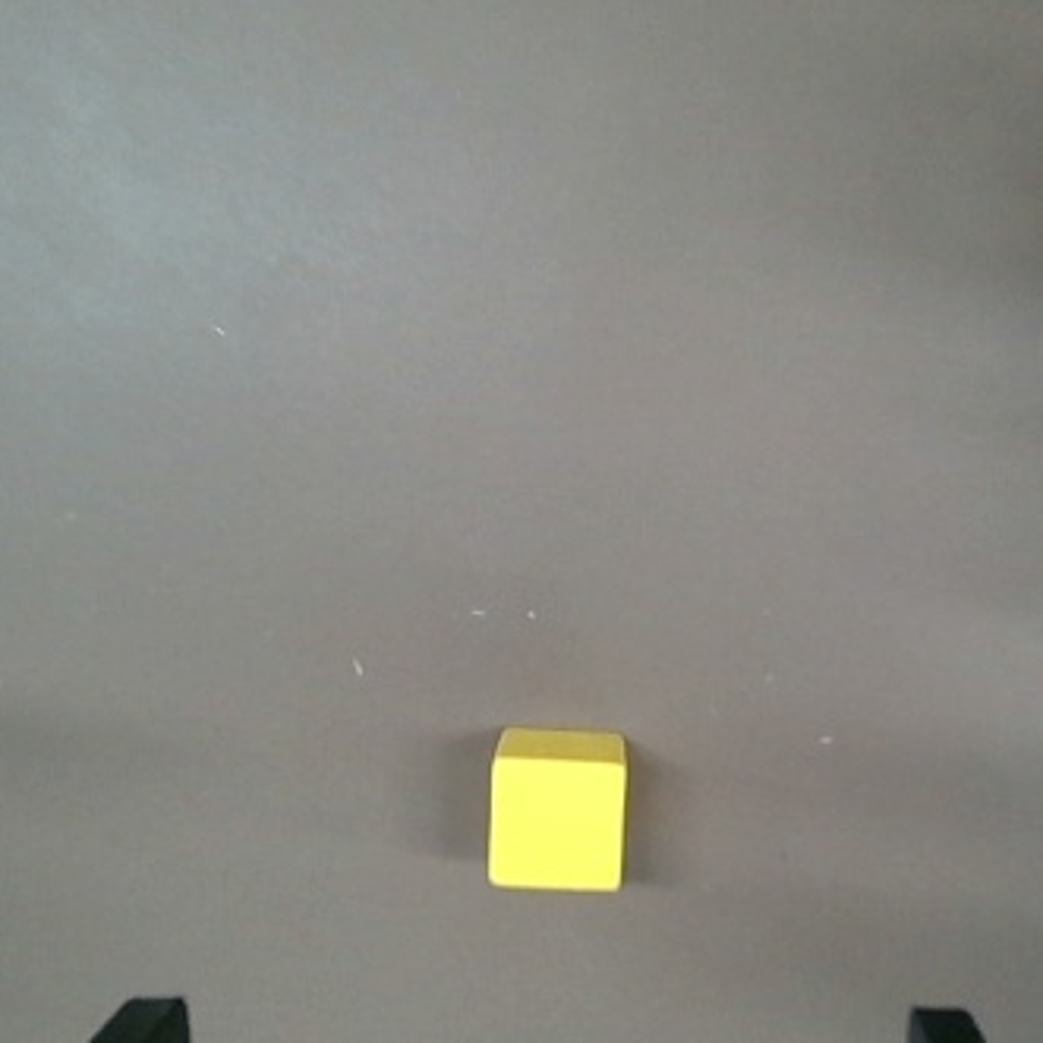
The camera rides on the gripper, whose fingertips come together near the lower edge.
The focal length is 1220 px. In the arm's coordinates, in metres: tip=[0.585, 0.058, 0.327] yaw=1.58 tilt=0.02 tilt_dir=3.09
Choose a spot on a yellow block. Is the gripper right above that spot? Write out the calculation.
Yellow block: at (559, 779)
Spot straight below the gripper: (606, 658)
Gap right in the image ≈ -0.017 m
Gap up in the image ≈ -0.038 m
Image right, in the arm's axes = (cos(yaw), sin(yaw)) = (cos(1.58), sin(1.58)) = (-0.009, 1.000)
Image up, in the arm's axes = (-sin(yaw), cos(yaw)) = (-1.000, -0.009)
Move = gap right * image right + gap up * image up = -0.017 * (-0.009, 1.000) + (-0.038) * (-1.000, -0.009) = (0.038, -0.017) m
Target = tip + move = (0.585, 0.058) + (0.038, -0.017) = (0.623, 0.041) m
Distance to move = sqrt(0.038^2 + (-0.017)^2) = 0.042 m
Lined up (within 0.02 m)? 0.042 >= 0.02, so no
